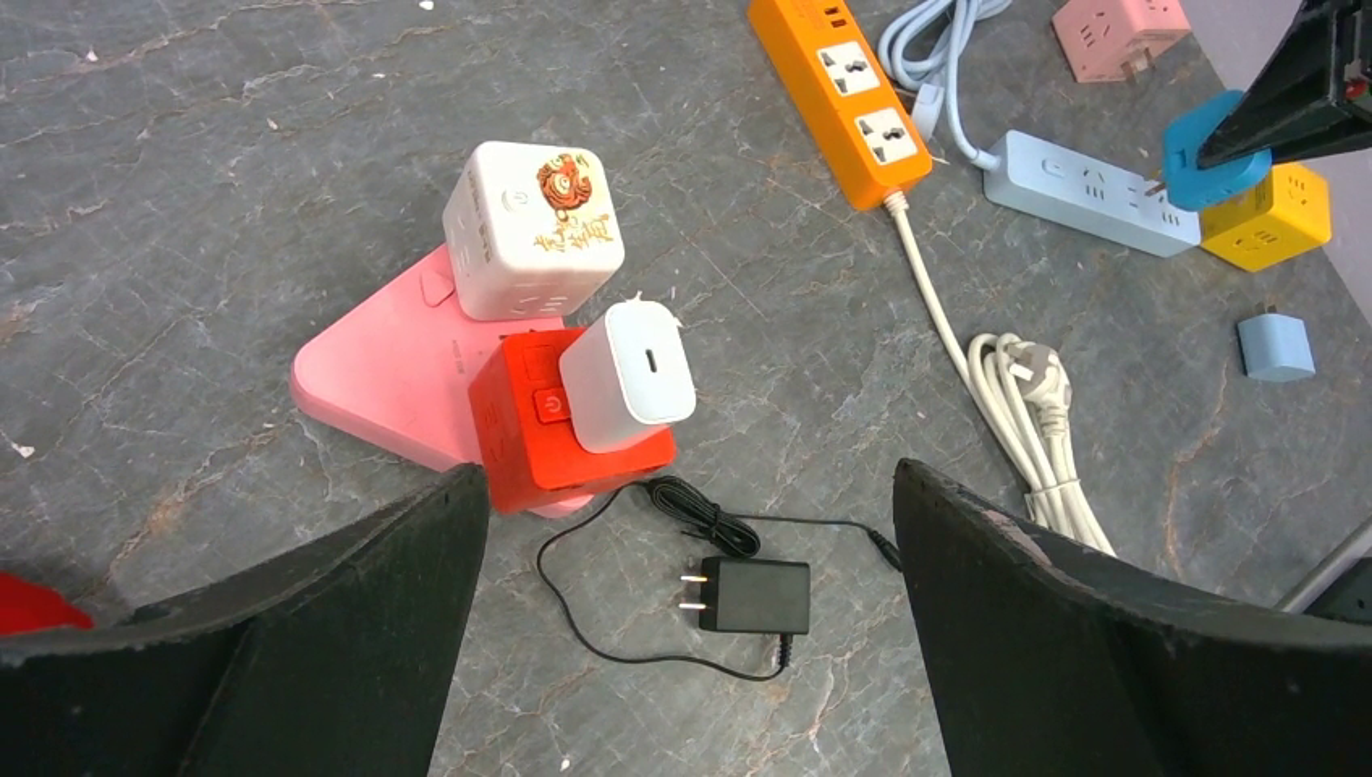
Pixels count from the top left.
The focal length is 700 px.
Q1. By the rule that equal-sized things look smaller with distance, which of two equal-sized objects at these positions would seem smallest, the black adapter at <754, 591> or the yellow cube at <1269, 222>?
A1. the yellow cube

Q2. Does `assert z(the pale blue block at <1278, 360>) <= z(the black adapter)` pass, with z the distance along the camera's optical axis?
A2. no

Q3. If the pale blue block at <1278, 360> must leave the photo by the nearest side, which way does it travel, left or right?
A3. right

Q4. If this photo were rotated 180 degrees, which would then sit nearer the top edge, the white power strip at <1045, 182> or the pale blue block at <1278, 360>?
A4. the pale blue block

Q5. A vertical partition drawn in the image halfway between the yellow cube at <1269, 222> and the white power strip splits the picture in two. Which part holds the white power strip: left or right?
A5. left

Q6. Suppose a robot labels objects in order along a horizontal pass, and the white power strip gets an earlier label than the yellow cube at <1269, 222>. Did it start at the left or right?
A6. left

